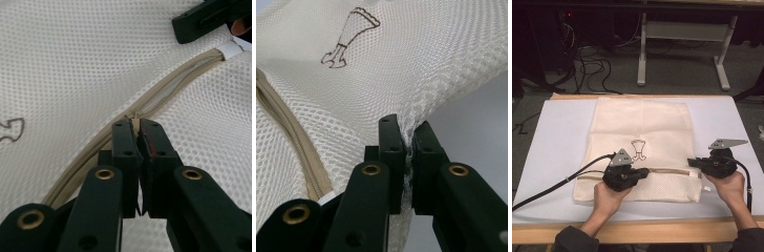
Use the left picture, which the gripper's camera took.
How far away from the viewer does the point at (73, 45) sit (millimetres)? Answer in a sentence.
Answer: The distance between the lens and the point at (73, 45) is 208 millimetres.
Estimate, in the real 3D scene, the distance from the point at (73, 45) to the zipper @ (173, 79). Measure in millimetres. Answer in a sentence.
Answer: The vector from the point at (73, 45) to the zipper @ (173, 79) has a length of 100 millimetres.
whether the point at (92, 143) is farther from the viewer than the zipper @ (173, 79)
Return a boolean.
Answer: False
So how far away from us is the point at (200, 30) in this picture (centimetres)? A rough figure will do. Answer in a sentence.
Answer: From the lens, the point at (200, 30) is about 18 centimetres away.
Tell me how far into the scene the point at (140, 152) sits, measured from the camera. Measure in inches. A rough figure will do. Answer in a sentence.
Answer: The point at (140, 152) lies at roughly 4 inches from the camera.
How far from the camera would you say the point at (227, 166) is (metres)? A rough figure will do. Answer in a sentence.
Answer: Looking through the camera, the point at (227, 166) is about 0.15 metres away.
